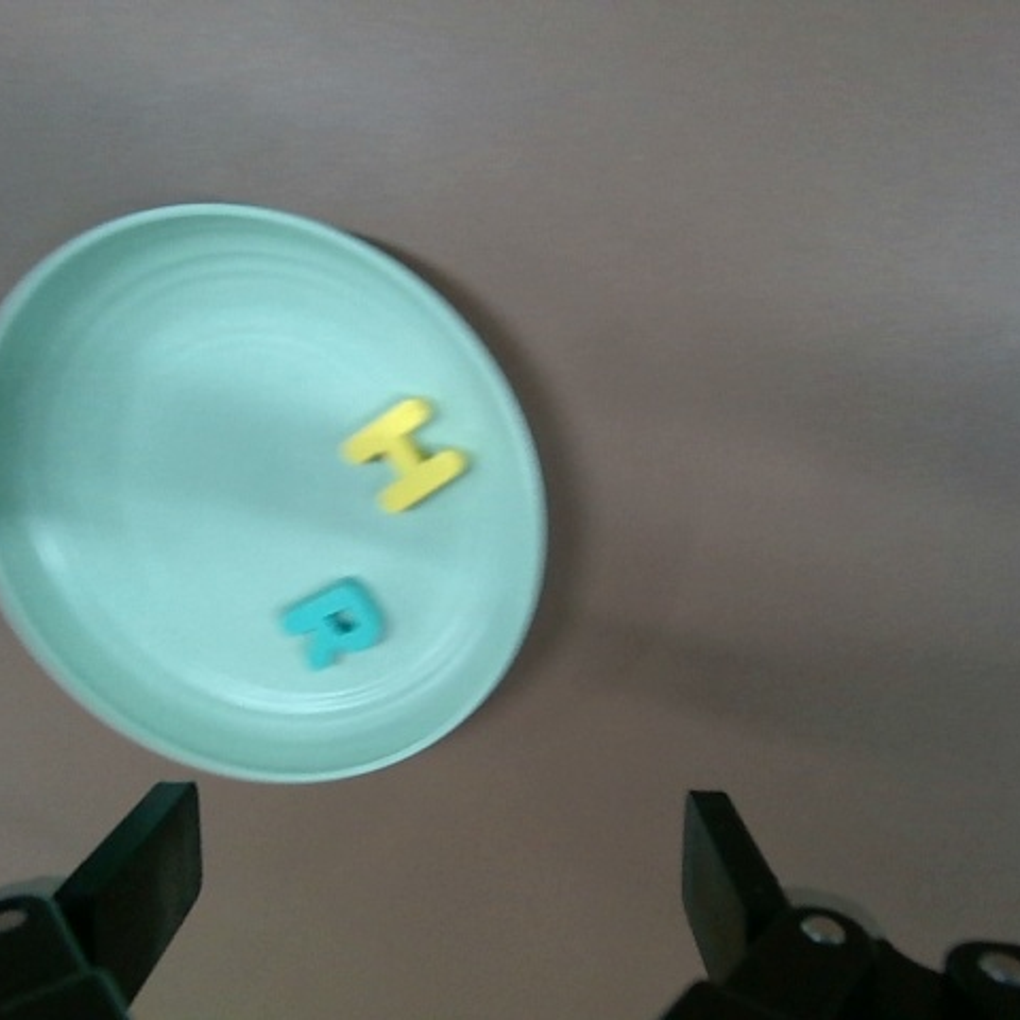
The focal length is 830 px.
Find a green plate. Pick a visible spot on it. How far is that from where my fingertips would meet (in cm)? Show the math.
Where the fingertips would meet: at (443, 830), depth ≈ 16.4 cm
Green plate: at (171, 515), depth ≈ 29.9 cm
Forward = object depth - fingertip depth = 29.9 - 16.4 = 13.5 cm
Right of the fingertips ≈ -10.8 cm
Down from the fingertips ≈ -6.4 cm
Distance = sqrt(forward^2 + right^2 + down^2) = sqrt(13.5^2 + (-10.8)^2 + (-6.4)^2) = 18.4 cm
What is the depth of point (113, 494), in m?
0.30
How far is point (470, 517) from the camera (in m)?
0.28
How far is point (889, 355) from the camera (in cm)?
24.9
